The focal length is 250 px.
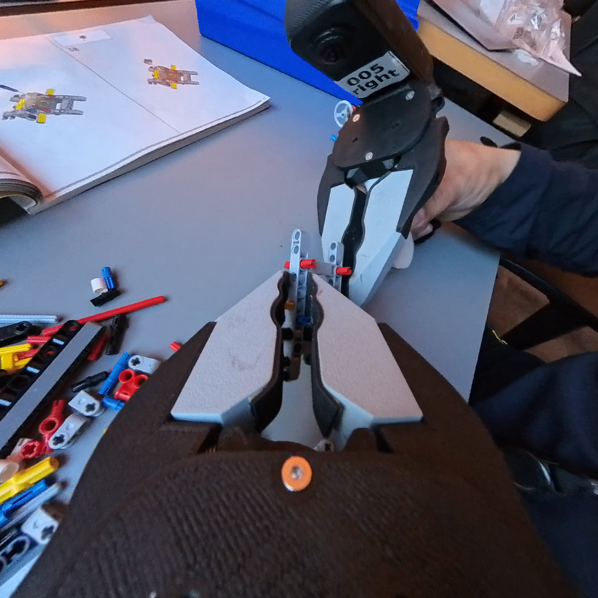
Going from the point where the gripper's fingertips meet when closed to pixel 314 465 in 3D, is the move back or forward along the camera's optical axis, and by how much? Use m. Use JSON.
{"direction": "back", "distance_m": 0.101}

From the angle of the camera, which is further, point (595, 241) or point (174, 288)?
point (595, 241)

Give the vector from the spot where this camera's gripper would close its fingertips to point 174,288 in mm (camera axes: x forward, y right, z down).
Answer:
(24, -87, 8)

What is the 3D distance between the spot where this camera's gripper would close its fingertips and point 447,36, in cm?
55.6

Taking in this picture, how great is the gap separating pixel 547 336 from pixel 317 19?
1.787ft

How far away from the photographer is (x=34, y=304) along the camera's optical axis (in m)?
0.150

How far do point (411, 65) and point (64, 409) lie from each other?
0.917 ft

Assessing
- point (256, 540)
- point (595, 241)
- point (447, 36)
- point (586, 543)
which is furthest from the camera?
point (447, 36)

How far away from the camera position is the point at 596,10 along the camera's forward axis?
2.629ft

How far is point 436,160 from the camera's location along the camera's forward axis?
0.481ft

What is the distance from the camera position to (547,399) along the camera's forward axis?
0.713 feet

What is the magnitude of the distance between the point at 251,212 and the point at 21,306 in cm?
16.6

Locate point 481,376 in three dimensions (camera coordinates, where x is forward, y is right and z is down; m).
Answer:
(0.305, 0.222, 0.094)

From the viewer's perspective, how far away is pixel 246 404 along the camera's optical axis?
0.067 m

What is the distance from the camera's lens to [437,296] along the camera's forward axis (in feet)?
0.777

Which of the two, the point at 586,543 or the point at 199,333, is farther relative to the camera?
the point at 586,543

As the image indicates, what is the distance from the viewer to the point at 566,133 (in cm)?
71.8

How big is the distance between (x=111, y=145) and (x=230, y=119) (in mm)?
119

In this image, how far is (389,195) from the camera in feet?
0.531

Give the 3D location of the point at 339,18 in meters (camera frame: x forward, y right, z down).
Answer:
(0.120, 0.020, -0.134)

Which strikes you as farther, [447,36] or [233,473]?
[447,36]

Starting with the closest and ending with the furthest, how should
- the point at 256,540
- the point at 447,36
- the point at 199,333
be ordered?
the point at 256,540 < the point at 199,333 < the point at 447,36

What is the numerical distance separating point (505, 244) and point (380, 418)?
0.952 ft

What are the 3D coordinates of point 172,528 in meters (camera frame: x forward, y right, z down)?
(0.043, -0.022, 0.039)

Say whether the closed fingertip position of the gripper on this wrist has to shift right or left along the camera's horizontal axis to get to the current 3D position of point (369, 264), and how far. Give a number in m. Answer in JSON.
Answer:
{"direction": "right", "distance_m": 0.046}

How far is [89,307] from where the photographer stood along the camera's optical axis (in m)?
0.157

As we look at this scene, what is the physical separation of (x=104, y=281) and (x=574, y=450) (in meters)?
0.346
